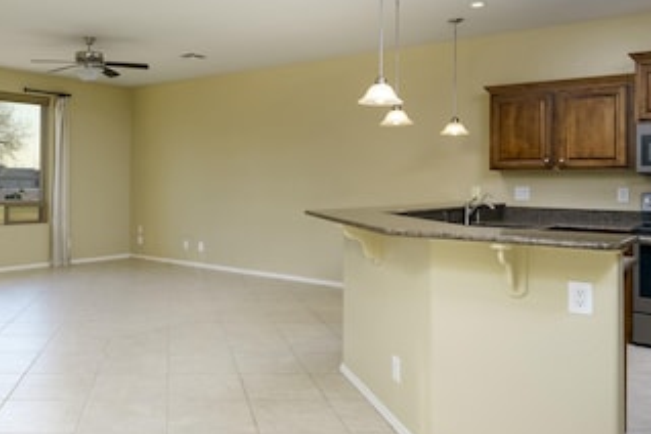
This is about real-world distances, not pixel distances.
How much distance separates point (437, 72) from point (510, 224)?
176 centimetres

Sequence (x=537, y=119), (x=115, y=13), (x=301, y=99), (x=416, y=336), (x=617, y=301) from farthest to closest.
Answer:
(x=301, y=99) > (x=537, y=119) > (x=115, y=13) > (x=416, y=336) > (x=617, y=301)

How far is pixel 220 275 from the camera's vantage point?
24.8 feet

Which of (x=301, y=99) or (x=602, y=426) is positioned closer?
(x=602, y=426)

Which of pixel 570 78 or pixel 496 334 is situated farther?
pixel 570 78

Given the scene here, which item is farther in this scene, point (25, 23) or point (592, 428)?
point (25, 23)

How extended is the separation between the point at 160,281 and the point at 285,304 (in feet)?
6.05

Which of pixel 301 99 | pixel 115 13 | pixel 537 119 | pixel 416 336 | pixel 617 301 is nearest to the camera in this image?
pixel 617 301

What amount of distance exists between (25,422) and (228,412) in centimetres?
111

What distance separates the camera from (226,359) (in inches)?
164

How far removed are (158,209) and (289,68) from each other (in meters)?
3.01

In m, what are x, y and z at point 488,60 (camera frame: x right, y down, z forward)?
(1.57, -1.61, 6.22)

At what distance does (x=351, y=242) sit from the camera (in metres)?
4.02

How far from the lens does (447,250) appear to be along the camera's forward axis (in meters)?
2.83

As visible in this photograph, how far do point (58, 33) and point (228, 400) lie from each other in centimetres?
402

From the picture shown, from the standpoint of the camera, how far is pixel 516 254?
2.66 metres

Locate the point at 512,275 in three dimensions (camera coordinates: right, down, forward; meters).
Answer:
(0.75, 0.23, 2.68)

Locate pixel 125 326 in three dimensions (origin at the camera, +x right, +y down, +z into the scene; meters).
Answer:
(-1.76, 0.97, 4.82)

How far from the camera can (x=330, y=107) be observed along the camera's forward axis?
7012 mm

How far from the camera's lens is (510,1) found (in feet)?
16.4

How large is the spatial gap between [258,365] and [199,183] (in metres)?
4.43

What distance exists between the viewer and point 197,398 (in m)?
3.42

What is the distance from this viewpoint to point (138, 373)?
3729 millimetres
